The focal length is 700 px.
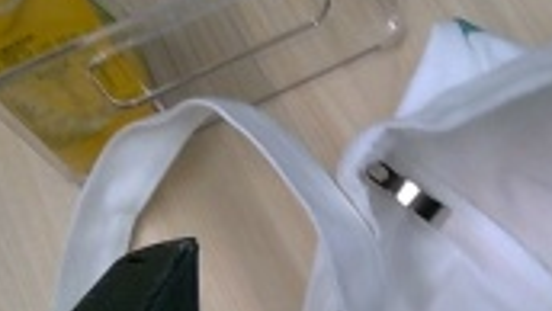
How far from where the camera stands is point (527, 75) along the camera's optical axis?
204 mm

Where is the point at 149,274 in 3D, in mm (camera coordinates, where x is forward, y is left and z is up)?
(89, 16, -15)

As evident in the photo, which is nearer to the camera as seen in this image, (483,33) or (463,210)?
(463,210)

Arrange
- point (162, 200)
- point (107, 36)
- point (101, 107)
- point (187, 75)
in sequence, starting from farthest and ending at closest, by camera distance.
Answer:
point (187, 75) → point (162, 200) → point (101, 107) → point (107, 36)

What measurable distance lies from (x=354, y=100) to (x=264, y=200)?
0.055m

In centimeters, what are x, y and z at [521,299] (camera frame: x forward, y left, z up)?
(20.7, -7.6, -4.4)

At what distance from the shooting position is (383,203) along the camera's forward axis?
231mm

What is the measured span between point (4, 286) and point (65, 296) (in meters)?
0.033

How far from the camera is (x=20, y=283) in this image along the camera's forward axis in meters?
0.271

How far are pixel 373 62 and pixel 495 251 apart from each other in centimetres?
10.2

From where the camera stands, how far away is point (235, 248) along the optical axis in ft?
0.867

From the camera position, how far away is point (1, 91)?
0.220 meters

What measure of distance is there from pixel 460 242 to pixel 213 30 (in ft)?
0.472

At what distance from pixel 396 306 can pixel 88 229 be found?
0.381 ft

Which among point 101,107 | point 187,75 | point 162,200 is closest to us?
point 101,107

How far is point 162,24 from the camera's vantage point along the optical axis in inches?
8.74

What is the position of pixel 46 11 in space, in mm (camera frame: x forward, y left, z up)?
(207, 64, 40)

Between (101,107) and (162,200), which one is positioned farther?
(162,200)

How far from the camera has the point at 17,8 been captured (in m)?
0.201

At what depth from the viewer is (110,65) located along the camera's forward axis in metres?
0.230

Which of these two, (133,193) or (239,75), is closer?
(133,193)

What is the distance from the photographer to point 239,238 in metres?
0.266

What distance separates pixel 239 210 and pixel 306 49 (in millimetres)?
75
